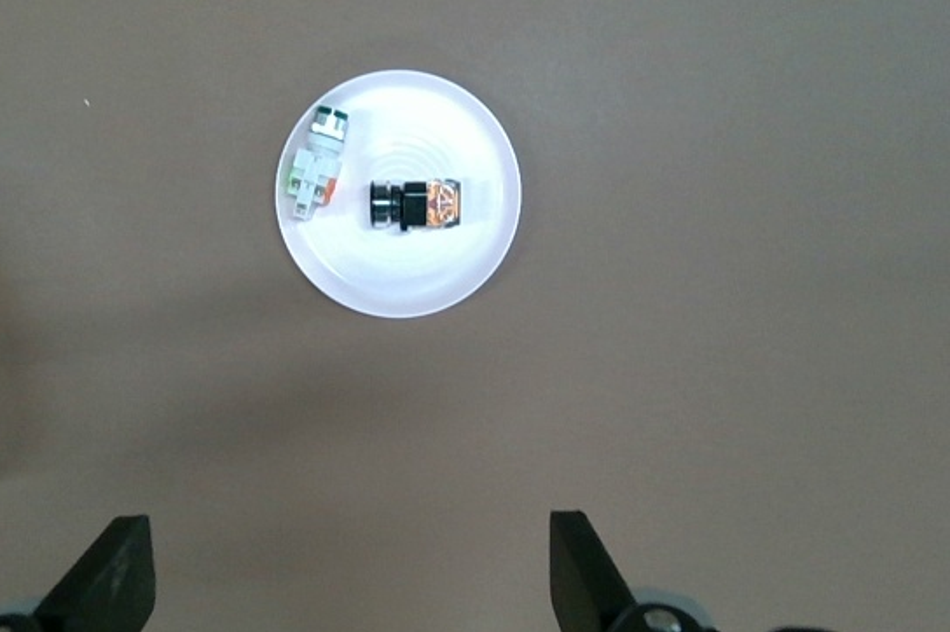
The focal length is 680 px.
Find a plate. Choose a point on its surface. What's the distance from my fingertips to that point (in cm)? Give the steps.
Where the fingertips would meet: pixel (350, 526), depth ≈ 16.4 cm
Plate: pixel (419, 128), depth ≈ 51.4 cm
Forward = object depth - fingertip depth = 51.4 - 16.4 = 35.0 cm
Right of the fingertips ≈ 3.0 cm
Down from the fingertips ≈ -17.5 cm
Distance = sqrt(forward^2 + right^2 + down^2) = sqrt(35.0^2 + 3.0^2 + (-17.5)^2) = 39.2 cm
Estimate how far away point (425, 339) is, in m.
0.538
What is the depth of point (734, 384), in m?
0.536
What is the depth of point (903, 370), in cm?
53.1
